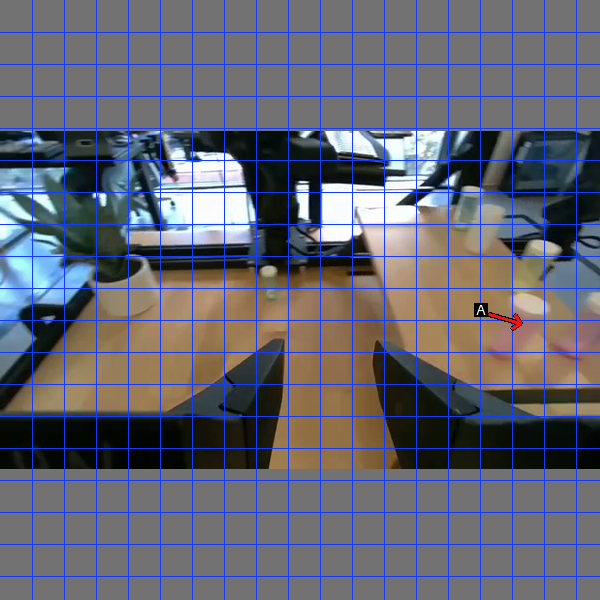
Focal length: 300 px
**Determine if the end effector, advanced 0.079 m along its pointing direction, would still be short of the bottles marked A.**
yep

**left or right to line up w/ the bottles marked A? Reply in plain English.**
Right, that's it.

